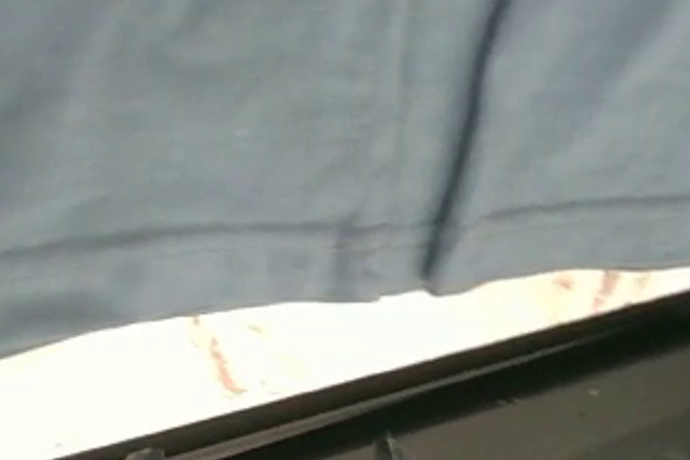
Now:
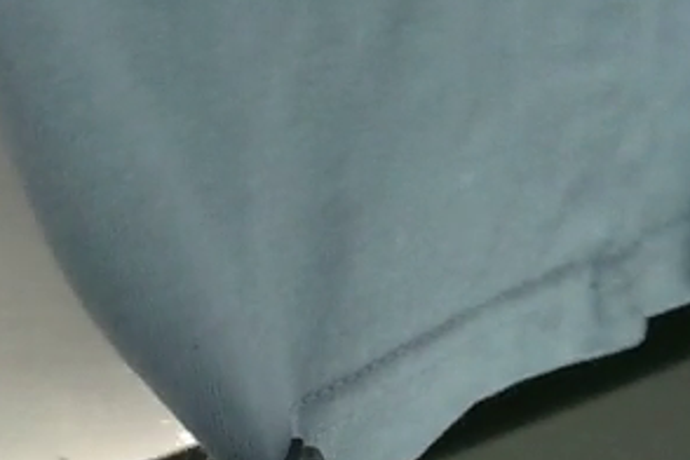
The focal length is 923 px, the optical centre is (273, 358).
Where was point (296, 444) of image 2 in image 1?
moved
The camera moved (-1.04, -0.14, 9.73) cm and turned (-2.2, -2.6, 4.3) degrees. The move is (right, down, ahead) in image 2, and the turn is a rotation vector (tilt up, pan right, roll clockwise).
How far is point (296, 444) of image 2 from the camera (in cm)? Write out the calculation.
Same point in image 1: it moved, so can't triangulate
Depth by eye ≈ 15.0 cm
